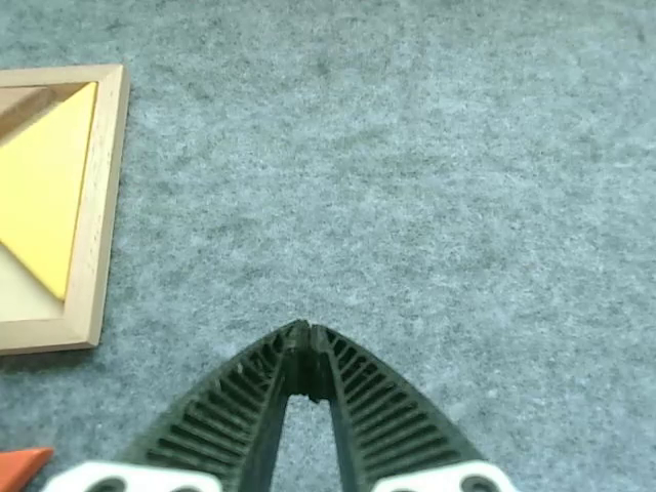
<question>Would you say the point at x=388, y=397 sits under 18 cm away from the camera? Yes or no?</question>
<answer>yes</answer>
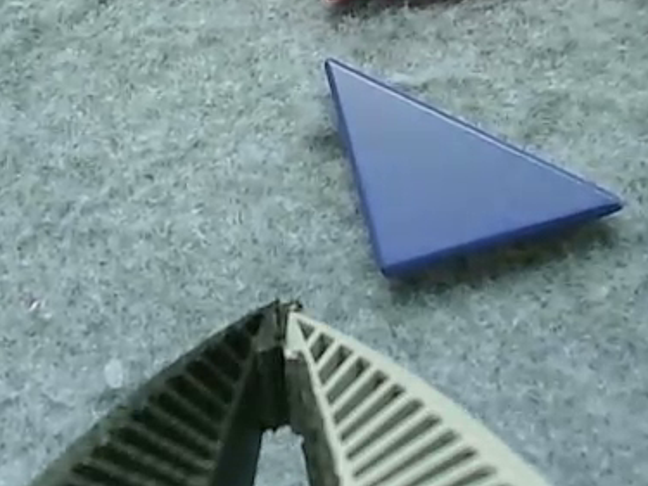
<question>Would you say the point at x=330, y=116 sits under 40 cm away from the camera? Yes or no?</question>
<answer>yes</answer>
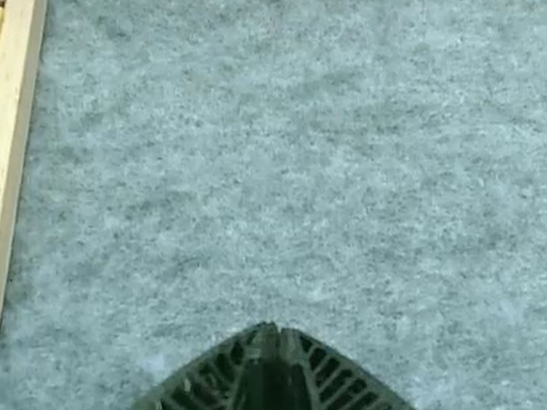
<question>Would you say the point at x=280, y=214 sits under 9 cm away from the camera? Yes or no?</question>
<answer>no</answer>
